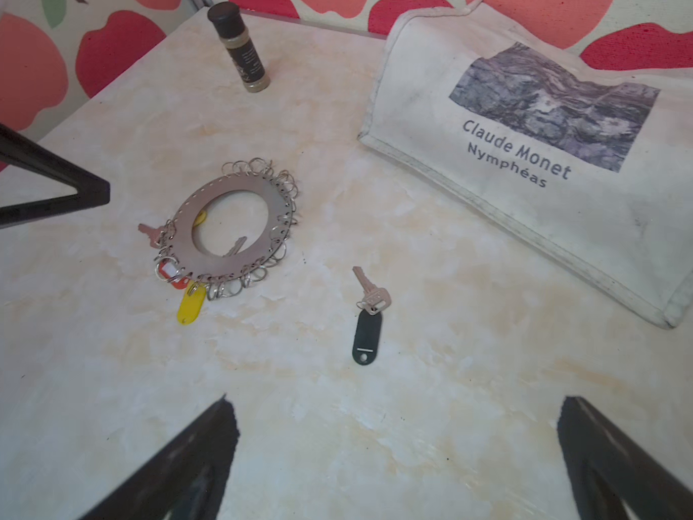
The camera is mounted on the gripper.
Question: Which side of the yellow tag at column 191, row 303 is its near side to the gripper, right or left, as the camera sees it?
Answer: Right

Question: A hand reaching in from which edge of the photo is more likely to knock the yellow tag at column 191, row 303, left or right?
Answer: Left

